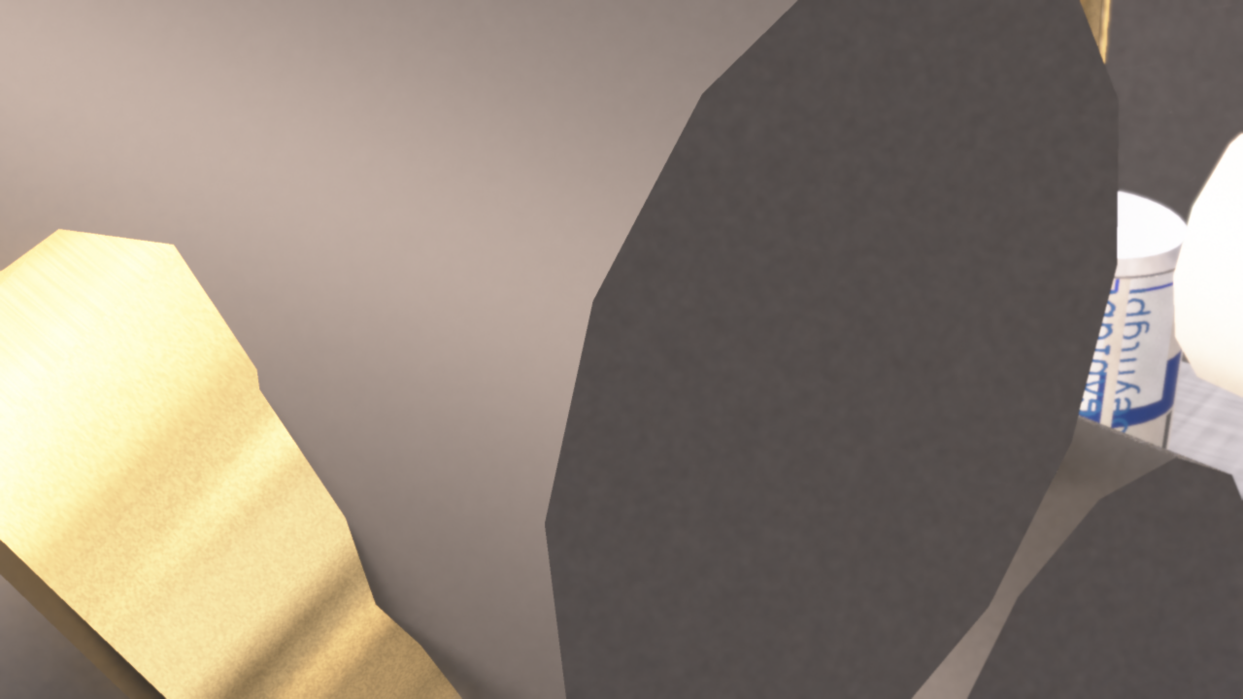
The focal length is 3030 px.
Question: Estimate the real-world distance between the spot at (1154, 286) and the spot at (30, 611). Give it in inches.
Answer: about 23.4 inches

Question: Need depth of the spot at (1241, 663) from the camera. Give it in inches.
Answer: about 22.7 inches

Question: distance from camera to the spot at (962, 376) in inches?
Answer: about 14.6 inches

